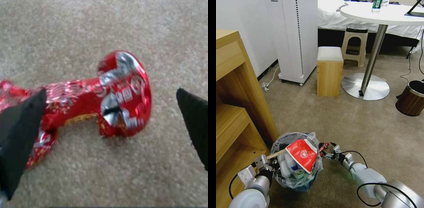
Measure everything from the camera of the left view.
the spot at pixel 61,23 rearward offset from the spot at pixel 120,137: 107 mm
the spot at pixel 95,127-the spot at pixel 10,77 closer to camera: the spot at pixel 95,127
the spot at pixel 148,62 rearward offset from the spot at pixel 54,159: 80 mm
